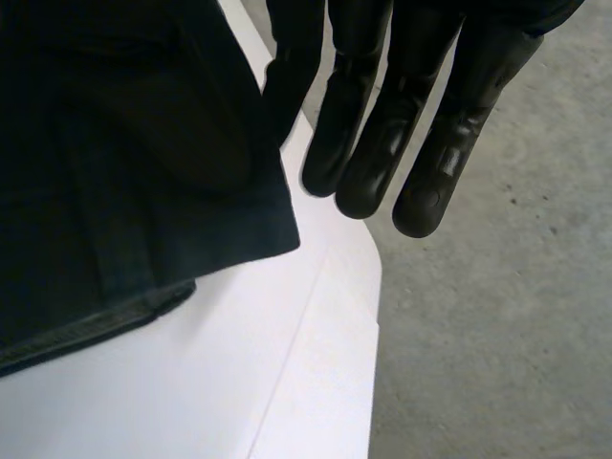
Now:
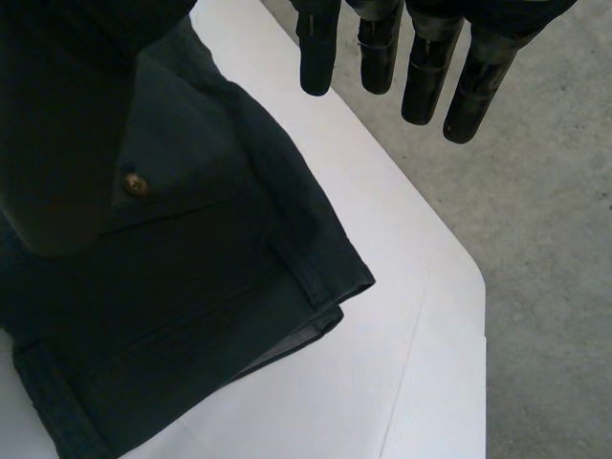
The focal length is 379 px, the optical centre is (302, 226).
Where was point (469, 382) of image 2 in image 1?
[356, 377]
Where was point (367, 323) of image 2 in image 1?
[240, 300]
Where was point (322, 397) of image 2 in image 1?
[142, 416]
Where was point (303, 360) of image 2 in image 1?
[117, 354]
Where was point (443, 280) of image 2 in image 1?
[341, 256]
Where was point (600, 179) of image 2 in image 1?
[508, 169]
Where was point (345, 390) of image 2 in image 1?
[187, 401]
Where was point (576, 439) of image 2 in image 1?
[436, 423]
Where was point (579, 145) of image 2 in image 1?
[496, 130]
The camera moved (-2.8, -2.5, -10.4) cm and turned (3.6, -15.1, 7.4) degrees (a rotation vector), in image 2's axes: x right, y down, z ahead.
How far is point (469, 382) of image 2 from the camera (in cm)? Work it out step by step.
Match in image 1: (356, 377)
Lens distortion: small
Without the rotation = (356, 377) rotated by (-3.6, 15.1, -7.4) degrees = (491, 404)
Disparity in x = 491 − 469 = 22 px
Pixels from centre = 491 − 302 = 189 px
Depth = (focal length × move right − pixels from centre × move ahead) / disparity = (379 × (-2.8) − 189 × (-10.4)) / 22 = (-1061.2 − (-1965.6)) / 22 = 904.4 / 22 = 41.1 cm
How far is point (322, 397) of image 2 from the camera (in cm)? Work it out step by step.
Match in image 1: (142, 416)
Lens distortion: small
Without the rotation = (142, 416) rotated by (-3.6, 15.1, -7.4) degrees = (272, 446)
Disparity in x = 272 − 322 = -50 px
Pixels from centre = 272 − 302 = -30 px
Depth = (focal length × move right − pixels from centre × move ahead) / disparity = (379 × (-2.8) − (-30) × (-10.4)) / (-50) = (-1061.2 − 312) / (-50) = -1373.2 / (-50) = 27.5 cm
